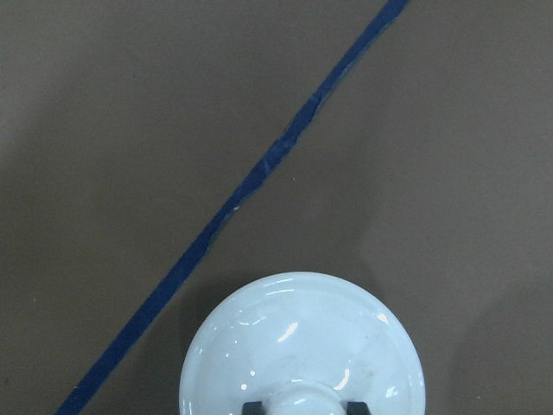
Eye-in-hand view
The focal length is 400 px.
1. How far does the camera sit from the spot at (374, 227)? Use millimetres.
210
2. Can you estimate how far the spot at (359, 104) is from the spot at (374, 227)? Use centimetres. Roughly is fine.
7
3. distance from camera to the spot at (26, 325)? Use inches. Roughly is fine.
8
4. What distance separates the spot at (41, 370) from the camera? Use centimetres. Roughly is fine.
21
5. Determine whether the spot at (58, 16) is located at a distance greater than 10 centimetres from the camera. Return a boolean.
true
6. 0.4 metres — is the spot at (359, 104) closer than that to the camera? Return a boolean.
true
